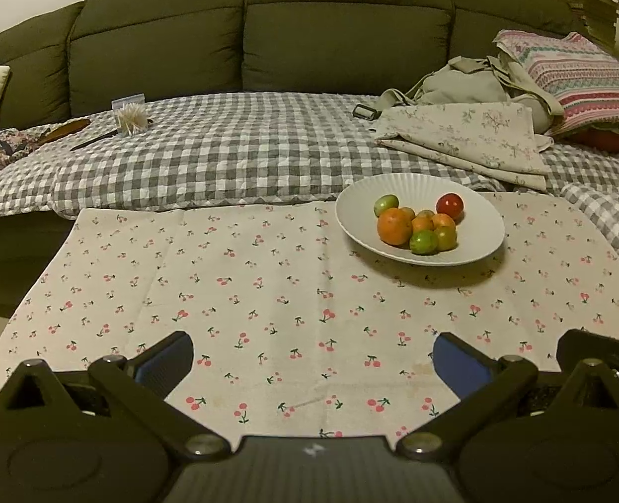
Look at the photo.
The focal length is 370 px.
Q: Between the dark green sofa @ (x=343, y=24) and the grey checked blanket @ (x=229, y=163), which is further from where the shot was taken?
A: the dark green sofa
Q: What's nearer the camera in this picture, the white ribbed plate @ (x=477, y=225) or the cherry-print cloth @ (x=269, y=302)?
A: the cherry-print cloth
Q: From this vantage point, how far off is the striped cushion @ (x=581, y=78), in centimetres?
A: 56.0cm
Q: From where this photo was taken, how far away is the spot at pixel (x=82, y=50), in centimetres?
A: 87.3cm
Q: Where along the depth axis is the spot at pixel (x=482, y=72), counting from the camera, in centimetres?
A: 75.2cm
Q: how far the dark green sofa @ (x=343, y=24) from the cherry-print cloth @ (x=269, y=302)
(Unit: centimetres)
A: 82.6cm
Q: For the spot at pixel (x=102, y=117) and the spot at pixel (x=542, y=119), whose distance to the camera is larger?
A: the spot at pixel (x=102, y=117)
